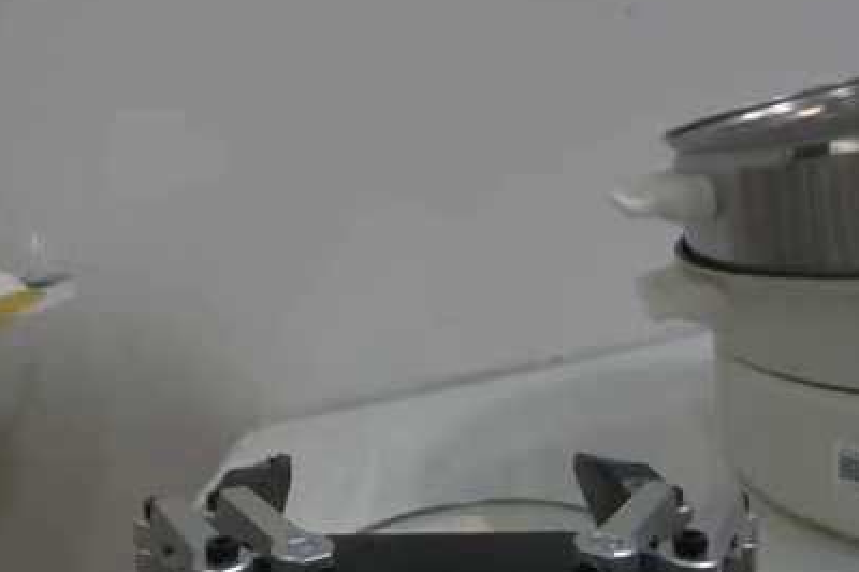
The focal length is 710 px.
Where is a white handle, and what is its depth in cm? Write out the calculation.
Pixel: (675, 196)
Endpoints: (613, 197), (714, 197)
Span in pixels = 714 - 613 = 101 px
True span: about 5.3 cm
Depth = focal length * true span / span in pixels = 710 * 5.3 / 101 = 37.3 cm
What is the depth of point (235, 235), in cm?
75.2
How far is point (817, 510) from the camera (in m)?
0.364
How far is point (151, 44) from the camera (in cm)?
71.5
